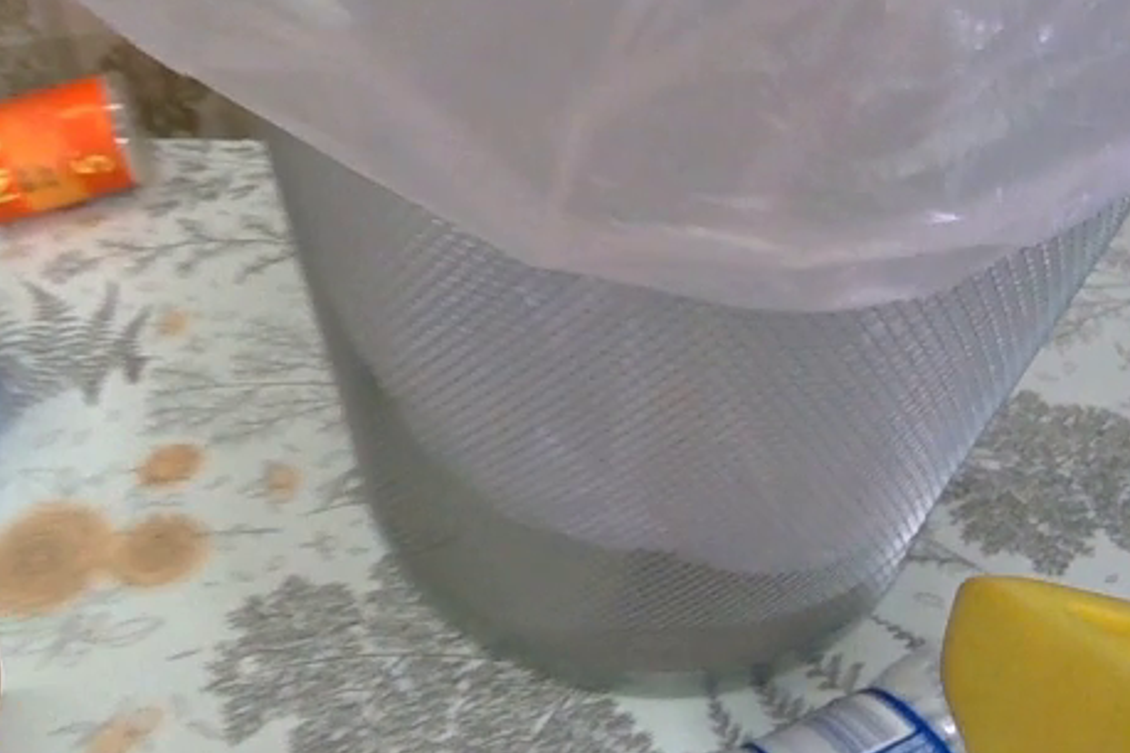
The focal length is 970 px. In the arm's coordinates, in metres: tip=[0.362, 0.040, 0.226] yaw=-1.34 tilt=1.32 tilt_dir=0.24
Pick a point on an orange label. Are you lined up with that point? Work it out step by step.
Orange label: pixel (33, 154)
Where the gripper would land if lowered vertically: below the image
Offset right in the image ≈ -0.213 m
Offset up in the image ≈ 0.346 m
Image right, in the arm's axes = (cos(yaw), sin(yaw)) = (cos(-1.34), sin(-1.34)) = (0.229, -0.973)
Image up, in the arm's axes = (-sin(yaw), cos(yaw)) = (0.973, 0.229)
Move = offset right * image right + offset up * image up = -0.213 * (0.229, -0.973) + 0.346 * (0.973, 0.229) = (0.288, 0.286) m
New position = tip + move = (0.362, 0.040) + (0.288, 0.286) = (0.650, 0.326) m
Distance to move = sqrt(0.288^2 + 0.286^2) = 0.406 m
Lined up (within 0.02 m)? 0.406 >= 0.02, so no
